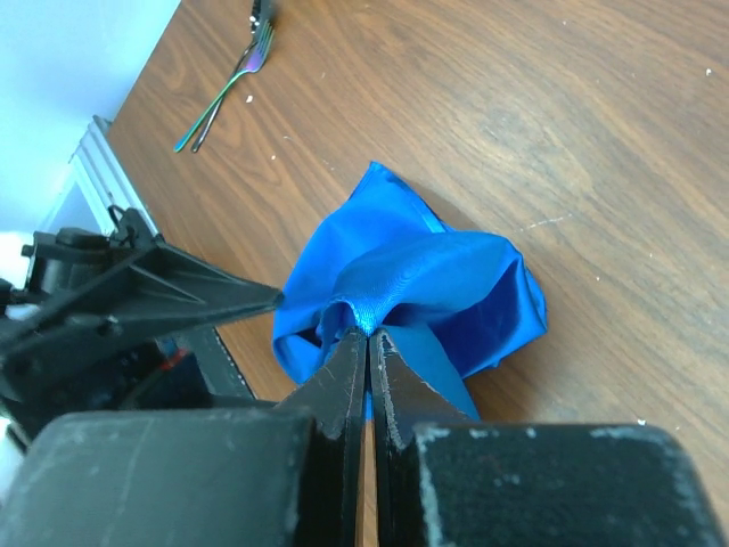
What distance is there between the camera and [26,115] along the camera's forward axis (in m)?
0.638

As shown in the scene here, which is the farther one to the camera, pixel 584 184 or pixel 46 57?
pixel 46 57

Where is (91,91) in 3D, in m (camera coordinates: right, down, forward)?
(-0.424, -0.284, 0.666)

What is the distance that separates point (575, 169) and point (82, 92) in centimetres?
69.7

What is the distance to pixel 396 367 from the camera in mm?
104

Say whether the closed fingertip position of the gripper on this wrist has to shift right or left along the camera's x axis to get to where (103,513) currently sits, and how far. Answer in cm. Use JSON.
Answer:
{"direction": "left", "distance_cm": 1.7}

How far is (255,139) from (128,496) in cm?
53.4

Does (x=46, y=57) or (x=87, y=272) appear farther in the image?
(x=46, y=57)

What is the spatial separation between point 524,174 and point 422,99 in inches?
4.87

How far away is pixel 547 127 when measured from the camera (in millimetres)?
354

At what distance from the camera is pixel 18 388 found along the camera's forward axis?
0.599 ft

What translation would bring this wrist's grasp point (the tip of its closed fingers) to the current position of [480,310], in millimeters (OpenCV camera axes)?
(80, 4, 183)

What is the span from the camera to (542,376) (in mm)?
345

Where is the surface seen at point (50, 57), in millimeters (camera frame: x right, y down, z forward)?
(-439, -303, 601)

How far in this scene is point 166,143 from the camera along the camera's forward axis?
1.988 feet

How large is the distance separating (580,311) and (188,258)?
27.4 centimetres

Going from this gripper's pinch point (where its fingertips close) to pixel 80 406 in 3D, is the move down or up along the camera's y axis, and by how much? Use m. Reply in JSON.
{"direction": "down", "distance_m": 0.045}

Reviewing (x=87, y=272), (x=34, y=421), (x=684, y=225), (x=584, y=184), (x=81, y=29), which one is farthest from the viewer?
(x=81, y=29)

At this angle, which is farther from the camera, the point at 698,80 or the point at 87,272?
the point at 87,272

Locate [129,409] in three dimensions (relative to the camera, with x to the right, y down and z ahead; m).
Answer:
(-0.137, 0.072, 0.249)

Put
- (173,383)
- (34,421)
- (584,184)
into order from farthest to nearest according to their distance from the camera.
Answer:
(584,184) > (173,383) > (34,421)

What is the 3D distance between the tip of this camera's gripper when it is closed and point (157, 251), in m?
0.158

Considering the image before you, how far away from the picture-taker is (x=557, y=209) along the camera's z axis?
0.347 meters

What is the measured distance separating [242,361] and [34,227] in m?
0.542

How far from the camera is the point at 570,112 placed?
0.346 meters

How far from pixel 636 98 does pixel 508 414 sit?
25.6 cm

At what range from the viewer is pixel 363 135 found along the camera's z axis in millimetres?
443
